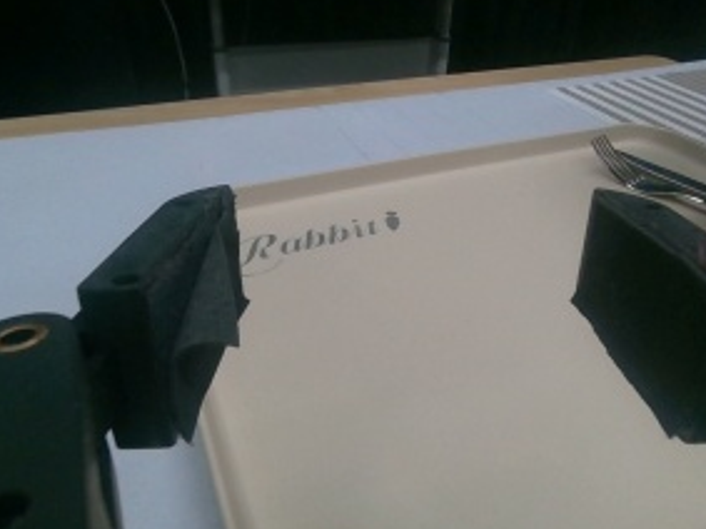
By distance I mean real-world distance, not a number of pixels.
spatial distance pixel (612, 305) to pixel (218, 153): 326 millimeters
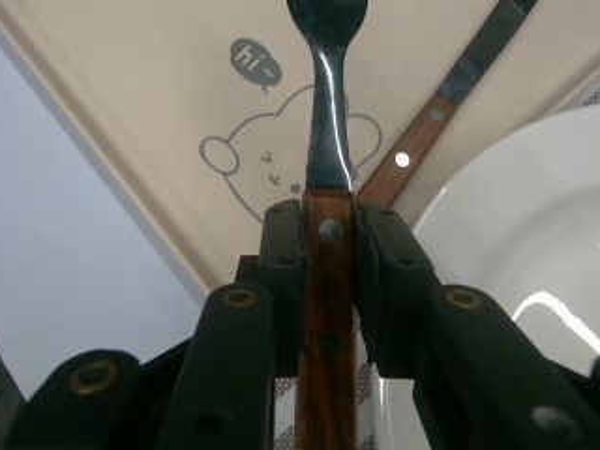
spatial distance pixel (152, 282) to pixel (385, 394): 108 millimeters
